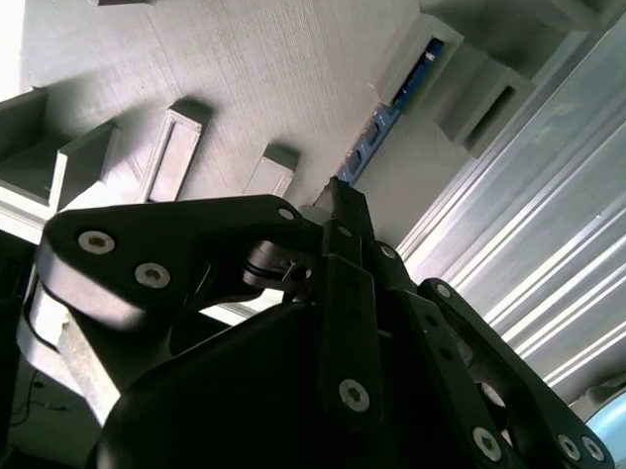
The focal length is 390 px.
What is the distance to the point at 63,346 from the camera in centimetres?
7.6

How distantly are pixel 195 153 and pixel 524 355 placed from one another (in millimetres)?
255

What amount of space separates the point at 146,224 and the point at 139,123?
0.124 m

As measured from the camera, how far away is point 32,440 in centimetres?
174.7

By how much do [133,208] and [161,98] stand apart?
0.113 metres

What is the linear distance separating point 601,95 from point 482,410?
17.5cm

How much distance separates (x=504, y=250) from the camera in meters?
0.228

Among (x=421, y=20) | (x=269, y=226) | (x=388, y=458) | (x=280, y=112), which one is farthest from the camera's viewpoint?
(x=280, y=112)

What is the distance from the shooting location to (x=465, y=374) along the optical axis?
3.29 inches

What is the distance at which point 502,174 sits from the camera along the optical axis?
203mm

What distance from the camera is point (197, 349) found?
0.071 meters

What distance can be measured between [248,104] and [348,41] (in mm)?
53

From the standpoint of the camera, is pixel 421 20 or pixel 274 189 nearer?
pixel 421 20

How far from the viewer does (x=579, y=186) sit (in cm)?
20.4

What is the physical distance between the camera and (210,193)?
0.685 feet

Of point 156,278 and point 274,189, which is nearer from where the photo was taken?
point 156,278

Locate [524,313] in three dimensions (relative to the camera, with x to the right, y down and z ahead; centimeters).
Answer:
(13.8, 5.1, 25.4)

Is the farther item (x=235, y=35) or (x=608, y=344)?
(x=608, y=344)

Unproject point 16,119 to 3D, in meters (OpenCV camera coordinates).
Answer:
(-0.132, -0.051, 0.172)

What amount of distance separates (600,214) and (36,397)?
6.542 ft

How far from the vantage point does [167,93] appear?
0.593 ft

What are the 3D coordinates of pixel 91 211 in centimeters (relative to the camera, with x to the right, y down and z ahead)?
(-4.7, -0.5, 8.2)

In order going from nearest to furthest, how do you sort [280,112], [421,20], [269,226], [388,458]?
[388,458], [269,226], [421,20], [280,112]
